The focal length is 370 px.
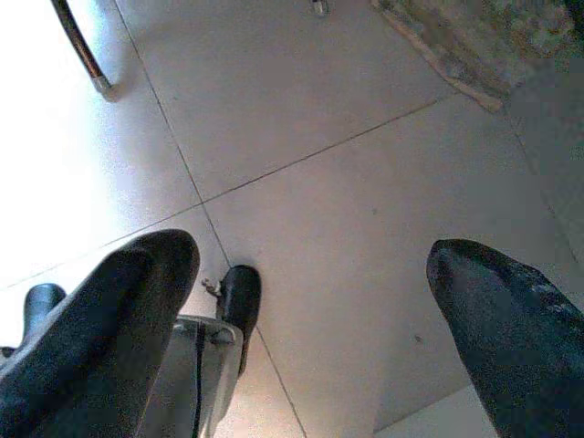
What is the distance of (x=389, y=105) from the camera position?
2.132ft

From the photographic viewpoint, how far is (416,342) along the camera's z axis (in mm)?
642

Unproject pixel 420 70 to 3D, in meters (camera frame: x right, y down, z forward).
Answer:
(0.226, -0.255, 0.652)

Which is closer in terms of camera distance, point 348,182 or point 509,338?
point 509,338

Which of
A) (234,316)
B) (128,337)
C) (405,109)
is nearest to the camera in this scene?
(128,337)

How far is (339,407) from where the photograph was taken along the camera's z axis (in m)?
0.635

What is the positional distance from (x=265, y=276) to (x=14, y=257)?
0.418 meters

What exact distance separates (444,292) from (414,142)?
60.9cm

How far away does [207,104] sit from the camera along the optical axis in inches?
24.76

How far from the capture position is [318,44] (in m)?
0.638

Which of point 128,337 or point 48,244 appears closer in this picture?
point 128,337

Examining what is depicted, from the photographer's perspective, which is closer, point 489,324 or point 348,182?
point 489,324

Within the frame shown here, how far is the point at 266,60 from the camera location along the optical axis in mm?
632

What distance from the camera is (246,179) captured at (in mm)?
632

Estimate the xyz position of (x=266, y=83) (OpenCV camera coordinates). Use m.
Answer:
(-0.043, -0.225, 0.633)

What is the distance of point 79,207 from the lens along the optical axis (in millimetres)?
617

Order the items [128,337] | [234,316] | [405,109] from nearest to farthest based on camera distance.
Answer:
[128,337] < [234,316] < [405,109]

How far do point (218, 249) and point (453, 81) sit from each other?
506 millimetres

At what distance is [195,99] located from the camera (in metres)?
0.628

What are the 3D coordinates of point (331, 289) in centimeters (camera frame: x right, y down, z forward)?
(6.8, 12.9, 63.8)

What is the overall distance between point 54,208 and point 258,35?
0.452m

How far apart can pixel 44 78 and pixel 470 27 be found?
0.727m

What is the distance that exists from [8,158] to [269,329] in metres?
0.523
